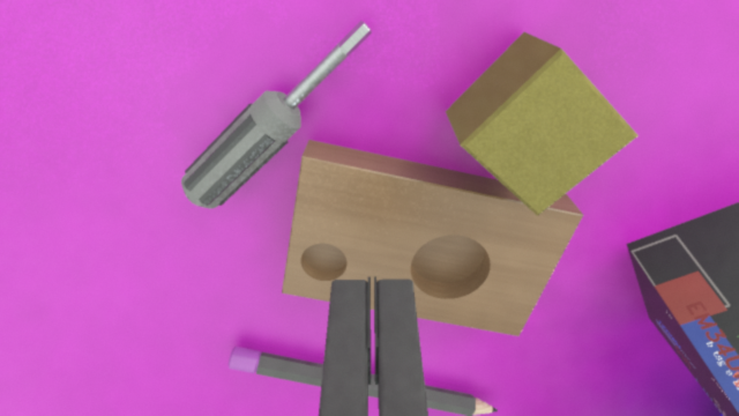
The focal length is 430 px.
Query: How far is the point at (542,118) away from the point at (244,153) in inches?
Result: 3.6 in
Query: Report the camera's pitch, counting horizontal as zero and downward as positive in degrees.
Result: 61 degrees
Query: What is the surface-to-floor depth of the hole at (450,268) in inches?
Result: 0.4 in
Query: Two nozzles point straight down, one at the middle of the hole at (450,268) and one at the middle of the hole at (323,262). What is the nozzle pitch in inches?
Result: 1.9 in
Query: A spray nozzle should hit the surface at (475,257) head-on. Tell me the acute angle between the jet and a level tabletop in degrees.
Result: 89 degrees
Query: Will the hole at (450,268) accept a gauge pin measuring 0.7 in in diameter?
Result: yes
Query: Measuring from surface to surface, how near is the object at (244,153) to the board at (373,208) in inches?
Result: 0.2 in
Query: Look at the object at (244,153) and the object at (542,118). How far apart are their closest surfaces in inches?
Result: 1.4 in
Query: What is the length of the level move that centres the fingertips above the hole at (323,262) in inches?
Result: 0.8 in
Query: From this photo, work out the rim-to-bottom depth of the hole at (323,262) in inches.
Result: 0.2 in
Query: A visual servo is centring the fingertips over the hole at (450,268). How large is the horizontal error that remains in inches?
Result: 1.2 in
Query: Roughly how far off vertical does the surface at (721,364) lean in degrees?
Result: 25 degrees
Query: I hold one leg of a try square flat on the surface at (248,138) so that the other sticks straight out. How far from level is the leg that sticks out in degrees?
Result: 83 degrees
